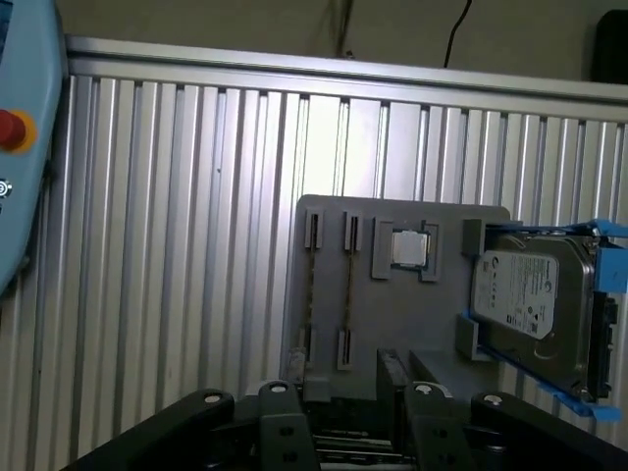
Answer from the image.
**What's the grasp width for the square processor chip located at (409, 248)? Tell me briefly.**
1.3 in wide.

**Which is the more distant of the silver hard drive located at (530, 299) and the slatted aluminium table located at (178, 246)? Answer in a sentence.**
The more distant is the slatted aluminium table.

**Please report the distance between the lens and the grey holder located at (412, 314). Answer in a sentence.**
Its depth is about 14.6 in.

